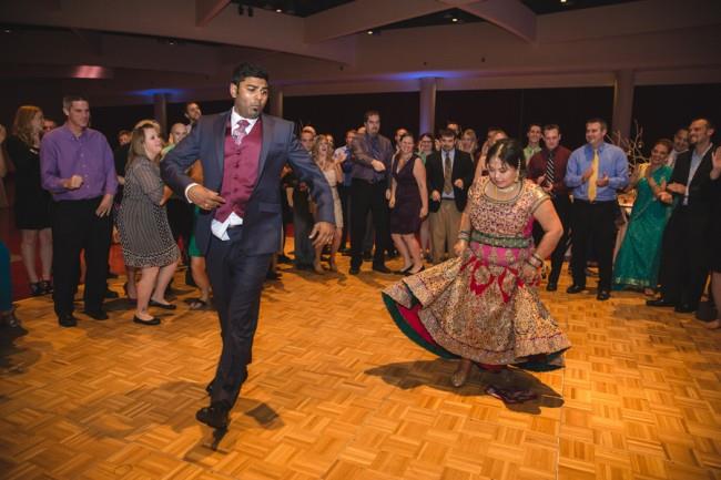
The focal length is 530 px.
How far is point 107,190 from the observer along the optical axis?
3.91 metres

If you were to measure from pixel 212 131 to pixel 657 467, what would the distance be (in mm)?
2437

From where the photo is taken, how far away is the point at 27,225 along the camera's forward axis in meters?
4.50

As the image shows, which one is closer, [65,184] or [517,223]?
[517,223]

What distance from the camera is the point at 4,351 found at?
342cm

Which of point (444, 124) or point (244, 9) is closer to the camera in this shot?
point (244, 9)

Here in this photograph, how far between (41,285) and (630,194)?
6.49m

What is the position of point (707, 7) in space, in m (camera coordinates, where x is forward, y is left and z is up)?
(8.36, -5.46, 3.67)

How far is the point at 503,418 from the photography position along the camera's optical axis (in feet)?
8.86

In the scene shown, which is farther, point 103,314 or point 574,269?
point 574,269

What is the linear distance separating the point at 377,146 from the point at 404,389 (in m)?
3.19

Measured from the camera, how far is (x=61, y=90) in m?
19.3

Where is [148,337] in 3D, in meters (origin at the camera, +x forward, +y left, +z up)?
(3.74, 1.50, -0.69)

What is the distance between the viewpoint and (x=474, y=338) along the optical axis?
287 cm

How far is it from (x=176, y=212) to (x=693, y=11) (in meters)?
8.60

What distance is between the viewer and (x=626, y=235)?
17.3ft

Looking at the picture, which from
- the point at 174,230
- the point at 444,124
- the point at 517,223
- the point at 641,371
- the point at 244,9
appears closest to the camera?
the point at 517,223

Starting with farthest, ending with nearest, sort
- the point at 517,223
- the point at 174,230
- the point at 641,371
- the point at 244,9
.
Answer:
the point at 244,9
the point at 174,230
the point at 641,371
the point at 517,223

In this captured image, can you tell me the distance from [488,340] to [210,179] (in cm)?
165

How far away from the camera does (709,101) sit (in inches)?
383

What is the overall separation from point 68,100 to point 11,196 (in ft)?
34.8

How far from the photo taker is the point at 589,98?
10914 mm

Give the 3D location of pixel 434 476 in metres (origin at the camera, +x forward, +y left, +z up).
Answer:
(2.19, -0.30, -0.98)
